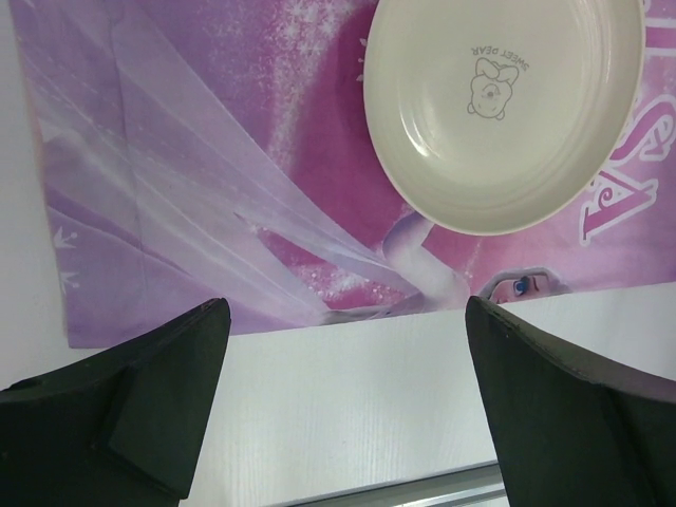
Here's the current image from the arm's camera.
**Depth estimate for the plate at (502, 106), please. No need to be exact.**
About 281 millimeters.

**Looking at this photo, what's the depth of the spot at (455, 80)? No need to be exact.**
About 267 millimeters.

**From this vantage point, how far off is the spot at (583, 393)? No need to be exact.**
About 74 millimeters.

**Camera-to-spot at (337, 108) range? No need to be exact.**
About 255 millimeters.

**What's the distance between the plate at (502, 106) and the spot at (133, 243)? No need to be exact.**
About 256 millimeters.

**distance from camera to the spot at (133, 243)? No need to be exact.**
About 247 millimeters.

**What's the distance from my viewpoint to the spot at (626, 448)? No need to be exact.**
About 63 millimeters.

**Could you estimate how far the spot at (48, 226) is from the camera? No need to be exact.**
About 232 millimeters.

